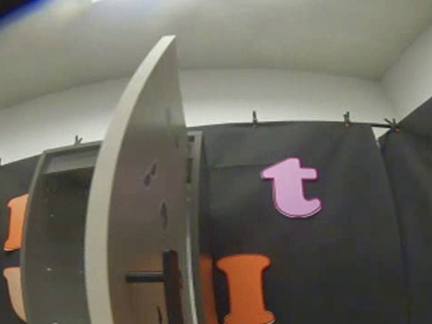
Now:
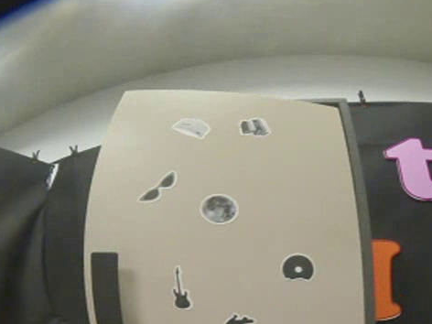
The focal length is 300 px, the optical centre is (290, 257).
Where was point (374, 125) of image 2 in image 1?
[257, 146]
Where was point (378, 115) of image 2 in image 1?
[264, 136]
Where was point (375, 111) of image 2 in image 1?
[263, 131]
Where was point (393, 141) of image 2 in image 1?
[271, 161]
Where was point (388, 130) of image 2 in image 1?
[271, 150]
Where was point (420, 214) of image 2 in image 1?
[290, 230]
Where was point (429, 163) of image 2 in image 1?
[304, 181]
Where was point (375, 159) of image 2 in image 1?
[252, 180]
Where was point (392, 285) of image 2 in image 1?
[263, 295]
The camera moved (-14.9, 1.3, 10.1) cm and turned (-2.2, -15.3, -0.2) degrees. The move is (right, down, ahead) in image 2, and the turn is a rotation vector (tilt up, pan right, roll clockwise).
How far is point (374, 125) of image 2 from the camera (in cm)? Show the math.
In image 1: (257, 146)
Lens distortion: too large to triangulate
Estimated depth ≈ 101.0 cm
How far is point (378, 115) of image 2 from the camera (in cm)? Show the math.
In image 1: (264, 136)
Lens distortion: too large to triangulate
Estimated depth ≈ 102.1 cm
